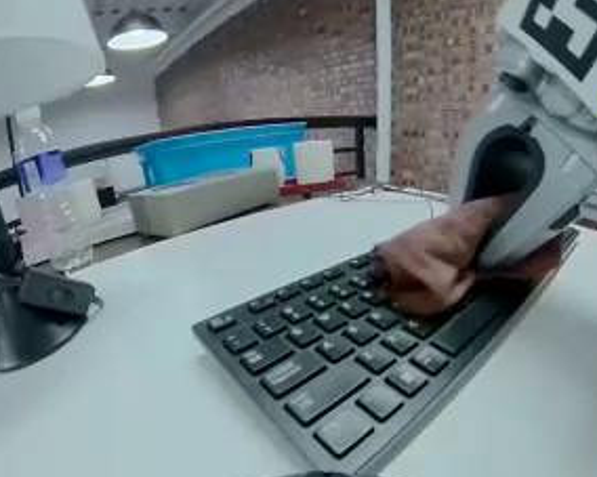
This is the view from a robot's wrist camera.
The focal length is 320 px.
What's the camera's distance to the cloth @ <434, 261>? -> 178 millimeters
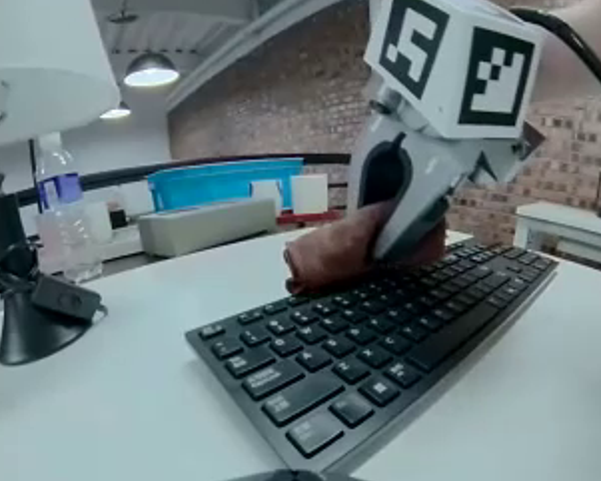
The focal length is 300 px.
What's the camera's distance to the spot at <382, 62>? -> 189 millimeters
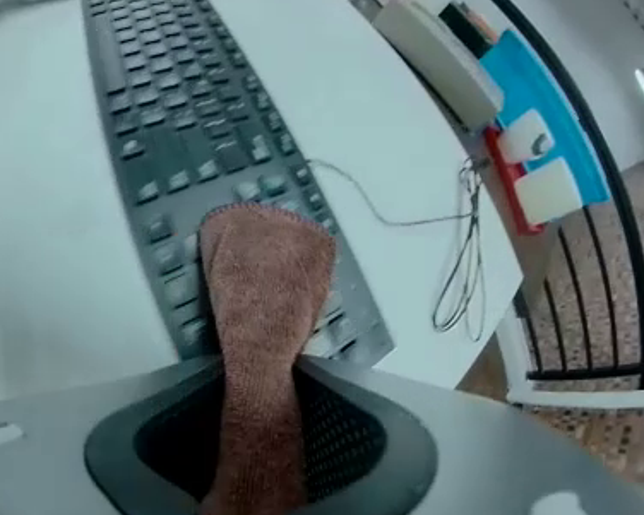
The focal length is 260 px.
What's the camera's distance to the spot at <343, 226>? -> 203 millimeters
